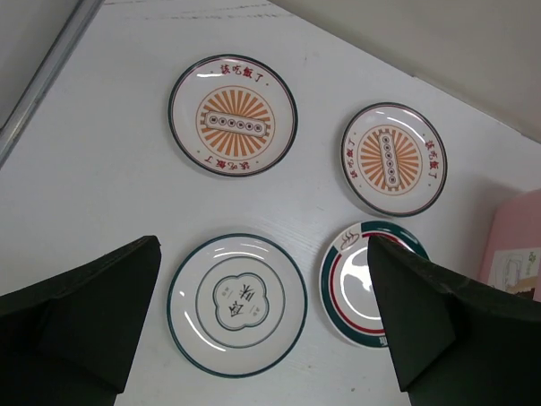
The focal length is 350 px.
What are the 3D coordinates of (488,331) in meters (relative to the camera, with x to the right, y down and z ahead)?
(0.041, 0.024, 0.065)

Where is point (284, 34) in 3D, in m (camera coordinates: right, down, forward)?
(0.021, -0.260, 0.540)

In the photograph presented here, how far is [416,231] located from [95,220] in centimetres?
45.3

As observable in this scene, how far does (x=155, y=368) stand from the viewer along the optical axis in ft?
1.403

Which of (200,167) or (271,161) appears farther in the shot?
(271,161)

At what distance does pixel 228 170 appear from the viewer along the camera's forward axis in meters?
0.479

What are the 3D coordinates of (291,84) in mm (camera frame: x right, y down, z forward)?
(32, -178, 528)

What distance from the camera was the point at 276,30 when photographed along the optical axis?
538 millimetres

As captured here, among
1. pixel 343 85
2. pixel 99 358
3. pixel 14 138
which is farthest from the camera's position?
pixel 343 85

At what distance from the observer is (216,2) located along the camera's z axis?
52.5cm

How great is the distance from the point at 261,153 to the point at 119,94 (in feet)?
0.682

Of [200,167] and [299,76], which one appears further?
[299,76]

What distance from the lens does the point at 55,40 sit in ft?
1.622

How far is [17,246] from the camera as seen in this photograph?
0.420 metres

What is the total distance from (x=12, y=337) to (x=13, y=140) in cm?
47.5

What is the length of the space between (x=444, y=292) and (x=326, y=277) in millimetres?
407

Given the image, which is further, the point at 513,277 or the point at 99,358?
the point at 513,277

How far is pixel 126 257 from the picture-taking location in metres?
0.120

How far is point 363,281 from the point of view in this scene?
495 mm

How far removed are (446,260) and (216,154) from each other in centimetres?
38.3

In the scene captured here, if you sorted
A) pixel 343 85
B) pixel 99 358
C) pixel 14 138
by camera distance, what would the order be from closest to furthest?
1. pixel 99 358
2. pixel 14 138
3. pixel 343 85

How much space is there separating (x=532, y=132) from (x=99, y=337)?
73.8 cm

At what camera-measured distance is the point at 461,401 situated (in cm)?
7.8
